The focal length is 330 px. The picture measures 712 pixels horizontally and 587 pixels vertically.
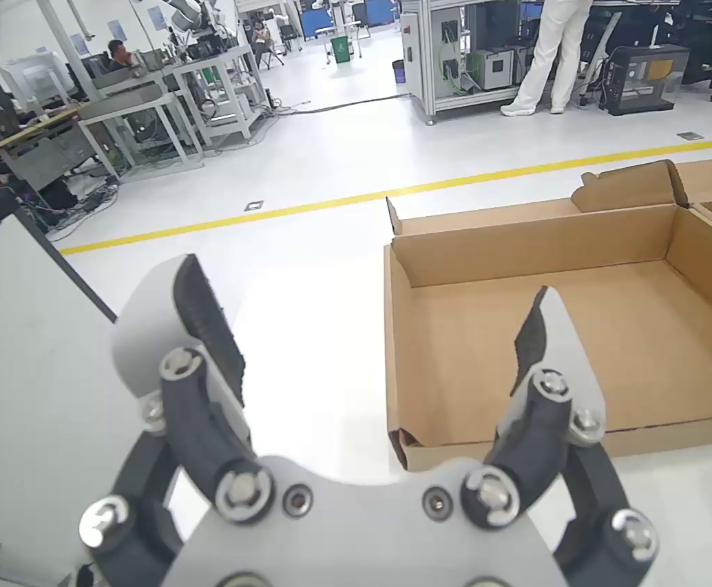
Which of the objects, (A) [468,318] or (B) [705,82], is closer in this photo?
(A) [468,318]

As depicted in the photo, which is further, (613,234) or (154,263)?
(154,263)

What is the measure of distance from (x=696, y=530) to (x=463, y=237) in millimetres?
293

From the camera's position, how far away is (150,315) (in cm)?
9.0

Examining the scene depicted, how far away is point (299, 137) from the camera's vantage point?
3.274m

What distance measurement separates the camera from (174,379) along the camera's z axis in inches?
3.17

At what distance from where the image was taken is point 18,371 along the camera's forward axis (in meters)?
0.380

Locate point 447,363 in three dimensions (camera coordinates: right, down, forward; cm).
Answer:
(8.7, 6.6, 31.1)

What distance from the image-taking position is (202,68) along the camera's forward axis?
3.048 metres

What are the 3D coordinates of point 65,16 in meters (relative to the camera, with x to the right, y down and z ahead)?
(-3.310, -3.115, 3.290)

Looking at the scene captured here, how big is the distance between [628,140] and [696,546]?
9.214 ft

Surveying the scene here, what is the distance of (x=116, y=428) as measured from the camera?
50.0 cm

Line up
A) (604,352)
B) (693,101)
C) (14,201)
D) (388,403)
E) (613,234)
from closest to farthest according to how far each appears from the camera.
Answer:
(388,403) < (604,352) < (613,234) < (14,201) < (693,101)

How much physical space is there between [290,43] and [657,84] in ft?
19.310

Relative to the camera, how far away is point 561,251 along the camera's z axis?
356 millimetres

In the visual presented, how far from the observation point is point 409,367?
0.276 meters

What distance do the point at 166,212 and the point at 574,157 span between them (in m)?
3.011

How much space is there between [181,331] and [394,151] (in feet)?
9.117

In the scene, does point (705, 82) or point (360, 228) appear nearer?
point (360, 228)

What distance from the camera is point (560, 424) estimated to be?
73mm

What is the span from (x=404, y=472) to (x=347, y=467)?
0.047 m

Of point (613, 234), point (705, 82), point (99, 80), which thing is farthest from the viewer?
point (99, 80)

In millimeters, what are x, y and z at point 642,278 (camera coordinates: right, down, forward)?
(310, -15, 334)
